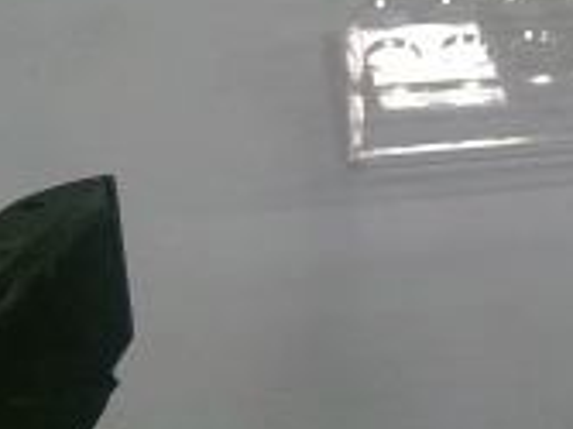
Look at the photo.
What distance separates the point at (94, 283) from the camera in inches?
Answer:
Approx. 3 inches.
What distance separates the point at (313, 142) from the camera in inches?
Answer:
Approx. 10 inches.
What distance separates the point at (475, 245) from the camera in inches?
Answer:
Approx. 9 inches.
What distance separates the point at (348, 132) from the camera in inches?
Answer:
Approx. 10 inches.
